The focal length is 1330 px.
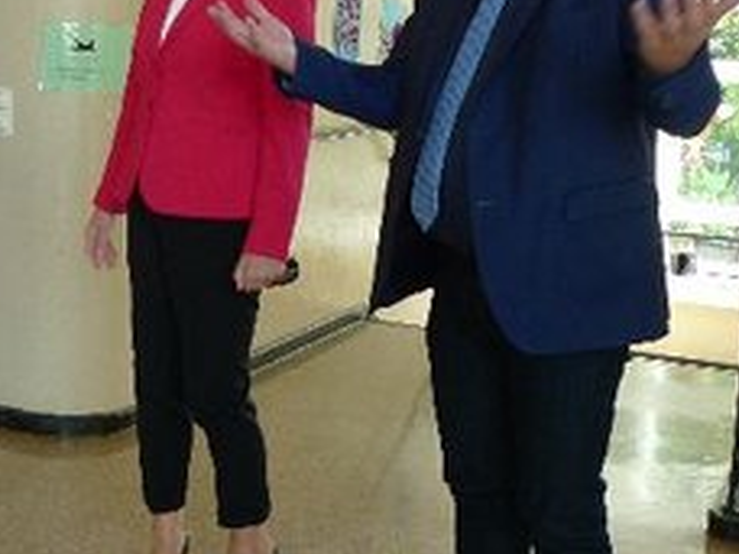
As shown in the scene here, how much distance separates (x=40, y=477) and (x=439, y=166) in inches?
73.6

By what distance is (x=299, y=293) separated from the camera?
17.0 feet

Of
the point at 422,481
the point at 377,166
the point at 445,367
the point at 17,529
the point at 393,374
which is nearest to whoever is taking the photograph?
the point at 445,367

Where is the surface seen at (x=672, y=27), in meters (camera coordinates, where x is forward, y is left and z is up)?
(1.84, -0.39, 0.33)

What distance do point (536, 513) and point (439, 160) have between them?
57cm

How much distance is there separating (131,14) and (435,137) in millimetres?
1992

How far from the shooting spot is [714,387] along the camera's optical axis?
16.6 ft

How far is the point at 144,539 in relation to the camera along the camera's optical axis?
3170 mm

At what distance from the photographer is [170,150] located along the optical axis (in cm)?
244

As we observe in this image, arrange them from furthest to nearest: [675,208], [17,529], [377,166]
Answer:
[675,208] → [377,166] → [17,529]

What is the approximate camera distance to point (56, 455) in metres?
3.73

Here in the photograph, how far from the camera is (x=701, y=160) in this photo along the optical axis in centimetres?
1626

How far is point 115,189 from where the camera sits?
8.42ft

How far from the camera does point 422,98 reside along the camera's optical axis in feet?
7.12

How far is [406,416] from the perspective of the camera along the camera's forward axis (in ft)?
14.5

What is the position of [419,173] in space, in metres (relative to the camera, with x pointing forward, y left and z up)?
(2.16, -0.08, 0.17)

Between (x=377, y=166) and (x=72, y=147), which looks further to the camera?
(x=377, y=166)

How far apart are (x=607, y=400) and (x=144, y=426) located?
37.5 inches

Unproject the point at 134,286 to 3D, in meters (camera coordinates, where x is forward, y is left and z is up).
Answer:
(2.59, 0.46, -0.02)

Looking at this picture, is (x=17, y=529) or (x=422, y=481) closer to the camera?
(x=17, y=529)

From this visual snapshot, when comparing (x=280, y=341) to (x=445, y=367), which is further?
(x=280, y=341)

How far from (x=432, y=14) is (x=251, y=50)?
0.99ft

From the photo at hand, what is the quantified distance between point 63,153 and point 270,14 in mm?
1689
